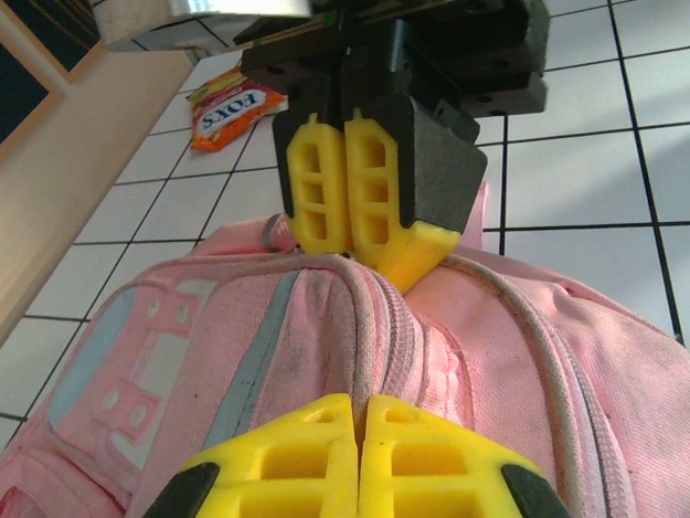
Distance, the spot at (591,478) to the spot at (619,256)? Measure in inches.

about 9.3 in

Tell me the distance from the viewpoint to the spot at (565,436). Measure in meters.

about 0.106 m

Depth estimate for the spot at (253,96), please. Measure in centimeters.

about 53.4 cm

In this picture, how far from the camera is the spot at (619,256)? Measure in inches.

about 11.5 in

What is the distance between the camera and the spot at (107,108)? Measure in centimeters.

about 62.4 cm

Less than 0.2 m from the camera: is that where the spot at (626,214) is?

nope

